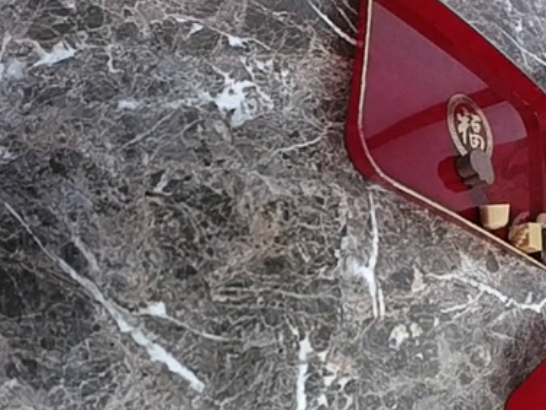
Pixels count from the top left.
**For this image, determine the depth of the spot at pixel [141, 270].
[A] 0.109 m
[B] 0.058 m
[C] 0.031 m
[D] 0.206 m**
D

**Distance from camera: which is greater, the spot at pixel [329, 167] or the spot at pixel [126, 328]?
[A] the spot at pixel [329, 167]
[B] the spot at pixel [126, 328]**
A

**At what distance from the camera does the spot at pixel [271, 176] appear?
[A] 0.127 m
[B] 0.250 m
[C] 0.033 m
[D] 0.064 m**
B

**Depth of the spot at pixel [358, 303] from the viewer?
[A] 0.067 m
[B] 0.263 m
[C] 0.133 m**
B

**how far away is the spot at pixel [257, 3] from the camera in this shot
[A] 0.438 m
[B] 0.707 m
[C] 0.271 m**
C

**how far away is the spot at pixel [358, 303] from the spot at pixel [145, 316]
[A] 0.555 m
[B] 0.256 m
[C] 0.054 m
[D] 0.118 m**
D

